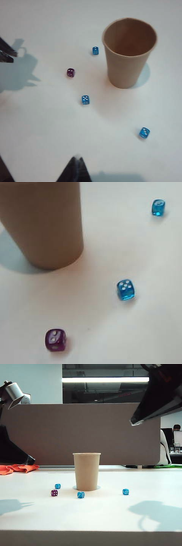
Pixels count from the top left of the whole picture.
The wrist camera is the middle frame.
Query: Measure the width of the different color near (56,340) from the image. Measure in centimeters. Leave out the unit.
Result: 1.4
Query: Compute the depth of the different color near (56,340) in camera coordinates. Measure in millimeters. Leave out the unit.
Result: 189
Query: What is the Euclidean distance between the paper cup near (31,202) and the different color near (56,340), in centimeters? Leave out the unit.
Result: 9.2
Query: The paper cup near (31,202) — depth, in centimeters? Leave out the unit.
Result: 17.5
